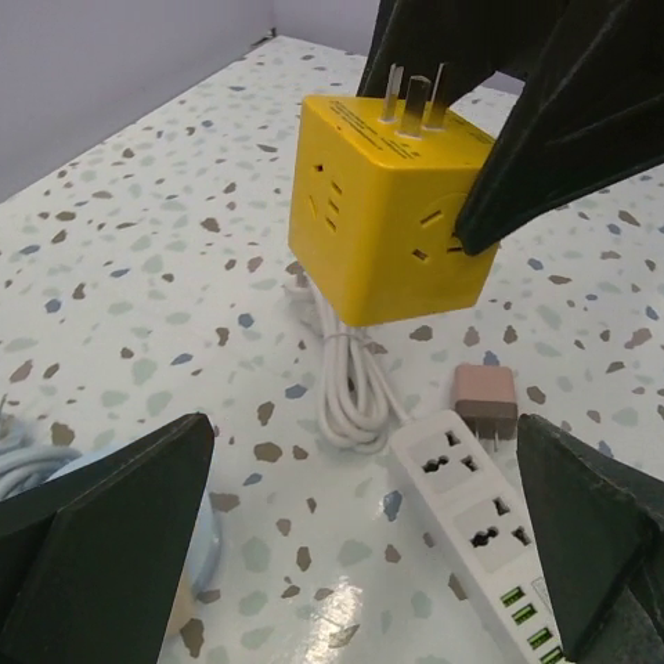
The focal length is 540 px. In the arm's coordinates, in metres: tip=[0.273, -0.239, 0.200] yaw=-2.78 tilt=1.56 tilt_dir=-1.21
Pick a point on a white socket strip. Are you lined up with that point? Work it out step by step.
White socket strip: at (473, 512)
Going straight down, the gripper lands at: (375, 612)
Gap right in the picture ≈ 0.055 m
Gap up in the picture ≈ 0.044 m
Picture right, in the arm's axes = (cos(yaw), sin(yaw)) = (cos(-2.78), sin(-2.78)) = (-0.935, -0.354)
Picture up, in the arm's axes = (-sin(yaw), cos(yaw)) = (0.354, -0.935)
Move = gap right × picture right + gap up × picture up = 0.055 × (-0.935, -0.354) + 0.044 × (0.354, -0.935) = (-0.036, -0.061) m
Target = tip + move = (0.273, -0.239) + (-0.036, -0.061) = (0.237, -0.300) m
Length of the move = √((-0.036)² + (-0.061)²) = 0.071 m
Lined up (within 0.02 m)? 0.071 ≥ 0.02, so no
